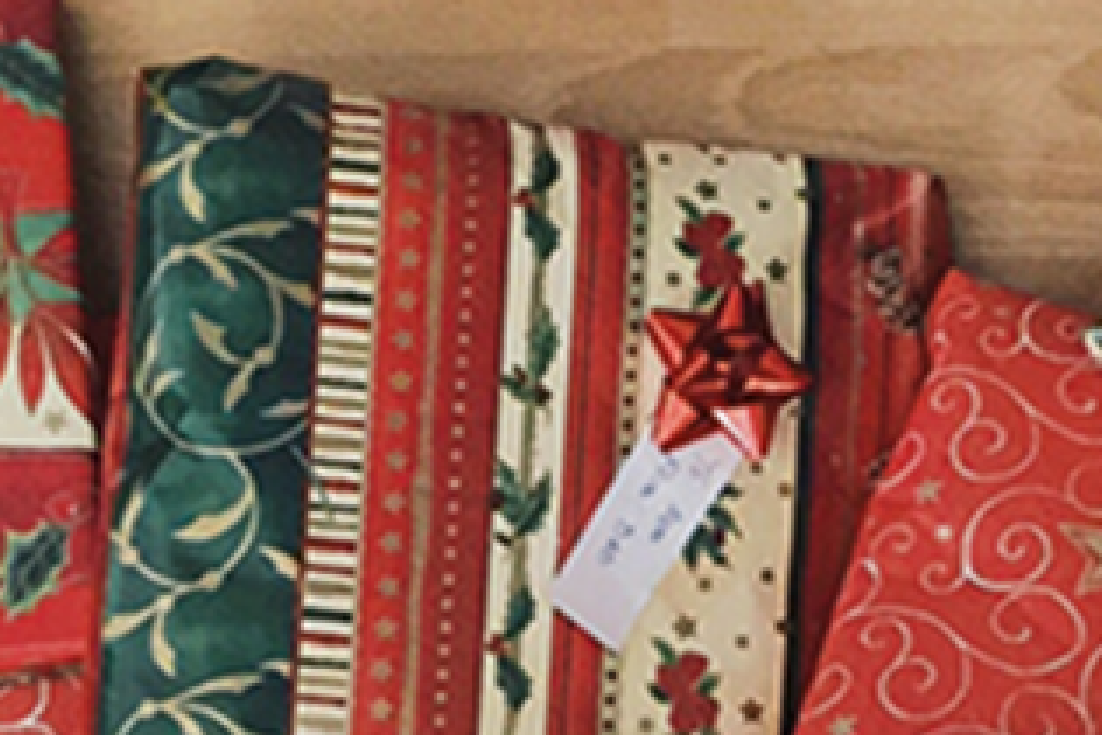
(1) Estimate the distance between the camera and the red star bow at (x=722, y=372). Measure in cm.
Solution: 99.7
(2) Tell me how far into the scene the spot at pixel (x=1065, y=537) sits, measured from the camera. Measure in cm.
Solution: 97.4
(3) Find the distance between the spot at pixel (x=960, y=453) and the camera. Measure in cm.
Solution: 98.7
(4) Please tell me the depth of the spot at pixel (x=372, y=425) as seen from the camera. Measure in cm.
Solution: 97.5
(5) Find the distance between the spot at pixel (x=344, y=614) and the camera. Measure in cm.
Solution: 96.4
